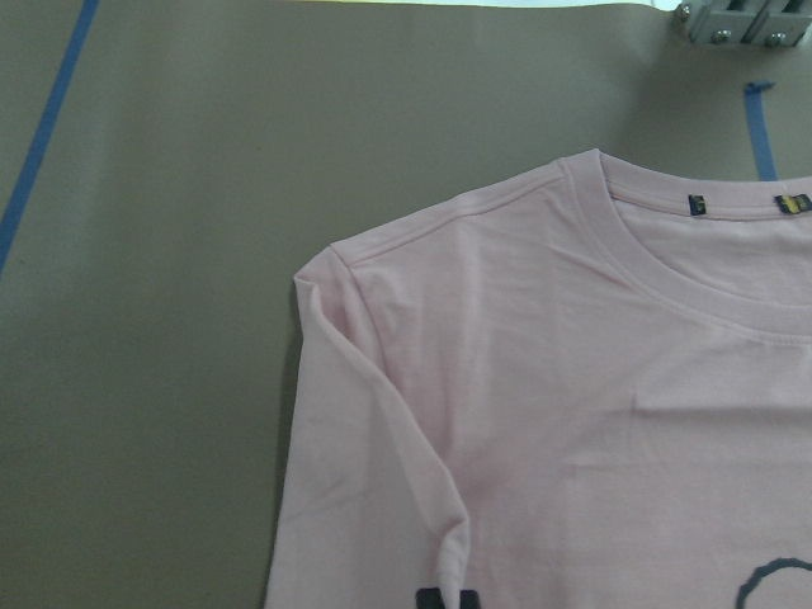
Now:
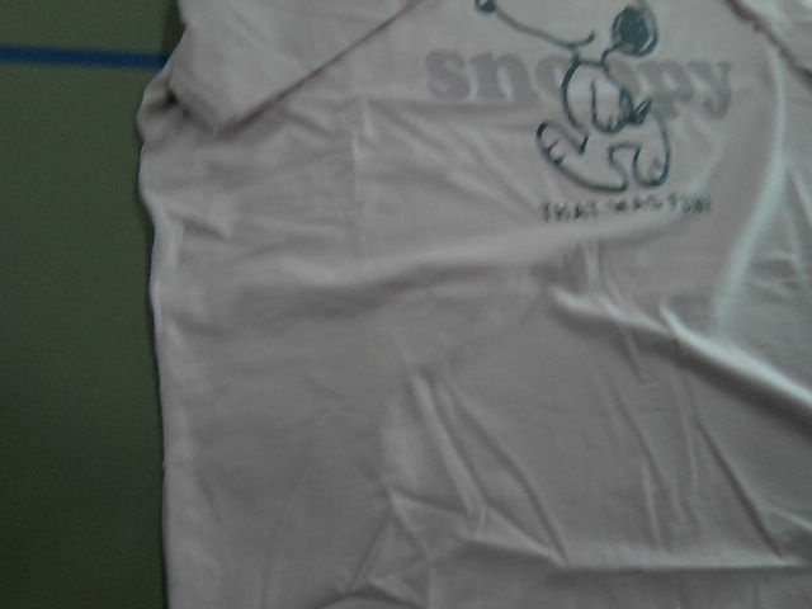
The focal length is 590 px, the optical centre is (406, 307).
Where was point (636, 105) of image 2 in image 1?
out of view
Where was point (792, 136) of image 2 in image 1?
out of view
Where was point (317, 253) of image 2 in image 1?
out of view
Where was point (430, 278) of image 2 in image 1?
out of view
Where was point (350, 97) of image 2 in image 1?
out of view
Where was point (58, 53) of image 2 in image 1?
out of view
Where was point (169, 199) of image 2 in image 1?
out of view
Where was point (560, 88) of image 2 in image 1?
out of view
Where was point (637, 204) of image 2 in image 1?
out of view
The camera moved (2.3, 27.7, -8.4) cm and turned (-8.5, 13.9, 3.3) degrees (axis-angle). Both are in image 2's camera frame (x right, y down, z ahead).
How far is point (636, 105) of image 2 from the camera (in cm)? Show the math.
In image 1: out of view, so can't triangulate
Estimated depth ≈ 35.6 cm
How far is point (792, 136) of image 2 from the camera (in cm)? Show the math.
In image 1: out of view, so can't triangulate
Estimated depth ≈ 37.8 cm
